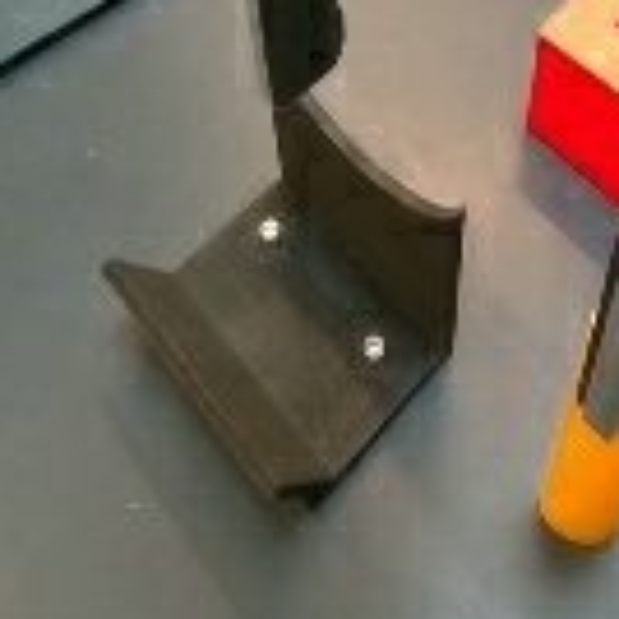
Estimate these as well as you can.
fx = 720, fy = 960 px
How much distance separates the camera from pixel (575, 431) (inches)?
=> About 9.8 inches.
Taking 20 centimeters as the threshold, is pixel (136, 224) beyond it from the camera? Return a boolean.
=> True
